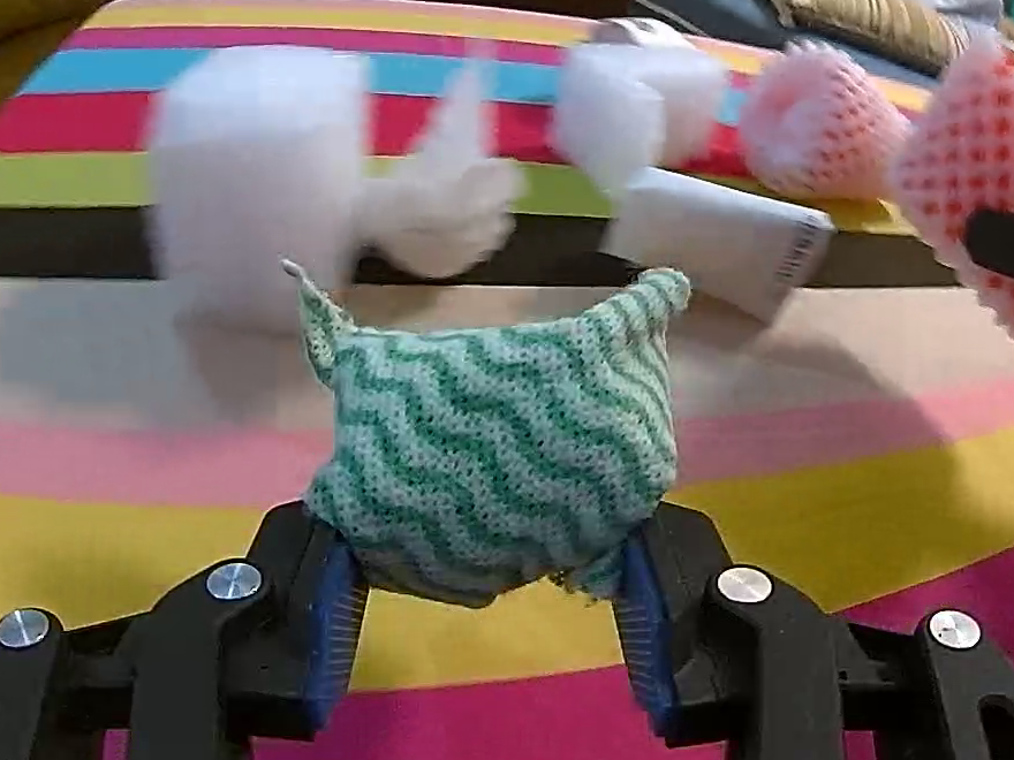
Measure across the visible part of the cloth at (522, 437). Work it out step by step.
True span ≈ 4.7 cm
Opposite edges: (335, 435), (673, 439)
Span in pixels = √((673 − 335)² + (439 − 435)²) = 338 px
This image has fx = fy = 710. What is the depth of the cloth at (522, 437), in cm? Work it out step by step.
Depth = focal length × true span ÷ span in pixels = 710 × 4.7 ÷ 338 = 9.9 cm
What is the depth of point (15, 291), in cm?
19.3
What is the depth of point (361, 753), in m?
0.111
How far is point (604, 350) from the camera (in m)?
0.097
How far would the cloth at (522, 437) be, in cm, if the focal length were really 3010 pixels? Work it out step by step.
Depth = focal length × true span ÷ span in pixels = 3010 × 4.7 ÷ 338 = 41.9 cm
